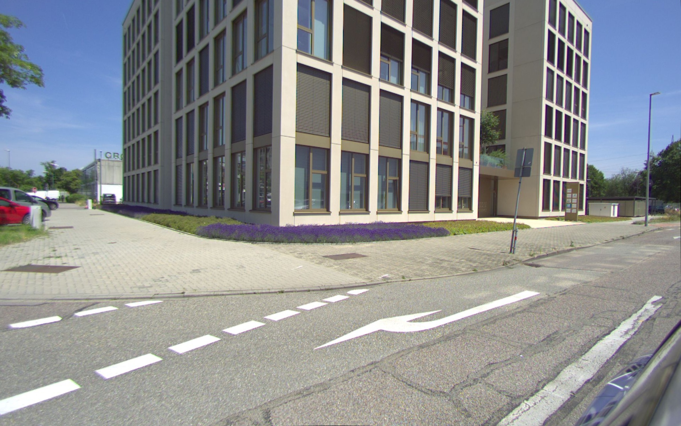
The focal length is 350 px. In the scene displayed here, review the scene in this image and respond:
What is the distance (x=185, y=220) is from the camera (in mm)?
16366

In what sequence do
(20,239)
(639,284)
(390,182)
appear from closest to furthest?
(639,284)
(20,239)
(390,182)

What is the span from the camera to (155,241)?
460 inches

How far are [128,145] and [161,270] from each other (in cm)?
4155

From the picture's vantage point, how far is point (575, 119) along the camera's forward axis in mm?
39060

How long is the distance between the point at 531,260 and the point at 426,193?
1159cm

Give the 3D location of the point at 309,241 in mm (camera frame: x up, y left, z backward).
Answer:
(-1074, 895, -12088)

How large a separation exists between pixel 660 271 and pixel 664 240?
10.9 metres

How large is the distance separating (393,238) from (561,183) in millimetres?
32011

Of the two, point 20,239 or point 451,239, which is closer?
point 20,239

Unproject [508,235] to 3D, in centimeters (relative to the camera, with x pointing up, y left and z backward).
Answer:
(-127, -840, -1718)

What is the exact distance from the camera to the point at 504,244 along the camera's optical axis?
13909mm

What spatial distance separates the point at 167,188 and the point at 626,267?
105 feet

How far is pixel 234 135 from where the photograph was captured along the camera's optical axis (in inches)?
763

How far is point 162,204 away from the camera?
103 ft

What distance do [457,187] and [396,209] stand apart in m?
6.26

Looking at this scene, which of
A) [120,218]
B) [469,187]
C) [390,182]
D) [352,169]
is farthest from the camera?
[469,187]

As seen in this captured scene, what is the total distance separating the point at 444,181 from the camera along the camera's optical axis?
77.1ft

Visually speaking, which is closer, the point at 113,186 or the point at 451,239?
the point at 451,239

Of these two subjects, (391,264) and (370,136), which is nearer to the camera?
(391,264)

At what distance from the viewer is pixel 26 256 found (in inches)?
347

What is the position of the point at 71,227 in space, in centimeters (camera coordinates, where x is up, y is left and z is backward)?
(-83, 1246, -1656)

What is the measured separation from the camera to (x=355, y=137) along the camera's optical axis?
1846 cm
